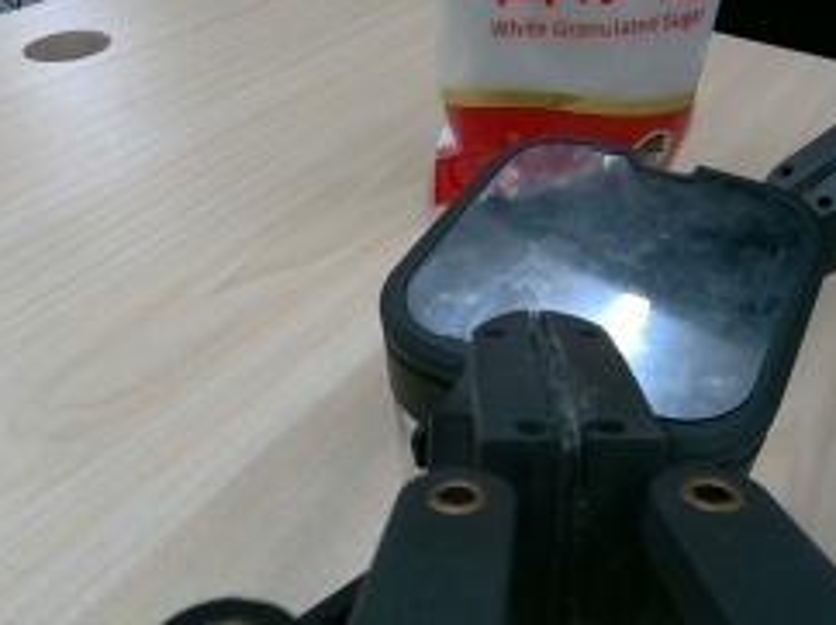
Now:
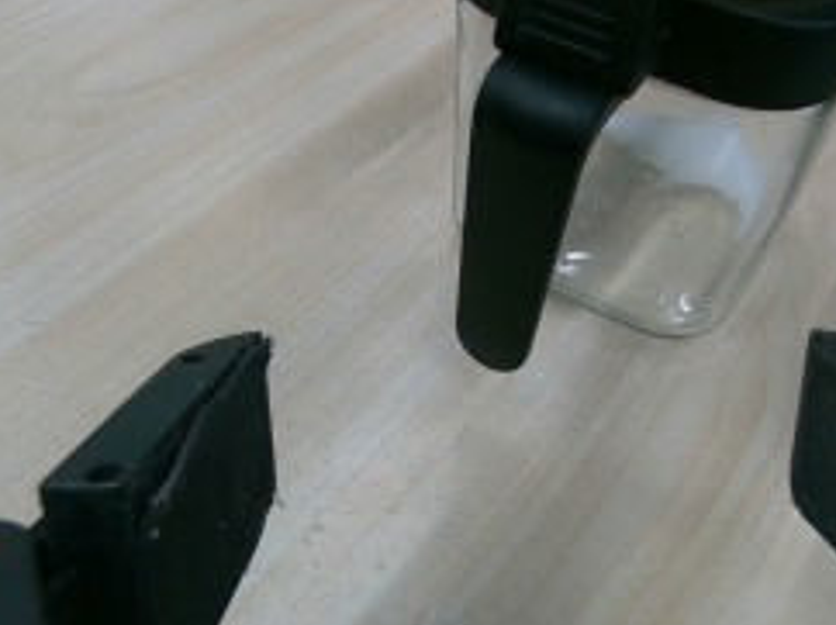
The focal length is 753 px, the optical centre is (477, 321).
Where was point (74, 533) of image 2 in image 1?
on the gripper
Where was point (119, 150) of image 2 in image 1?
[91, 470]
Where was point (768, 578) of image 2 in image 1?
out of view
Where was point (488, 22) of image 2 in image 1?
[418, 432]
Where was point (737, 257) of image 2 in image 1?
hidden
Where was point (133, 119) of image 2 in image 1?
[106, 433]
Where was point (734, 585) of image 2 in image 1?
out of view
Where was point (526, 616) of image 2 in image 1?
out of view
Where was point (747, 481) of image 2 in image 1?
out of view
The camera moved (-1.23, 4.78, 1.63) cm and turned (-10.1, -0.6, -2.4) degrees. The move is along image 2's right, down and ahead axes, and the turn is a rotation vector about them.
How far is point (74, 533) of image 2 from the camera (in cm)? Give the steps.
Same point in image 1: it moves with the camera, so can't triangulate
Depth by eye ≈ 6.6 cm
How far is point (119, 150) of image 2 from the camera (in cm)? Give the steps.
Same point in image 1: (91, 470)
Lens distortion: small
With the camera's turn undone = (91, 470) rotated by (10.1, 0.6, 2.4) degrees = (104, 319)
Parallax in y = 319 - 150 = 169 px
Pixels from centre = 319 - 321 = -2 px
Depth = (focal length × move down - pixels from centre × move ahead) / parallax = (753 × 4.78 - (-2) × 1.63) / 169 = (3599.34 - (-3.26)) / 169 = 3602.6 / 169 = 21.3 cm
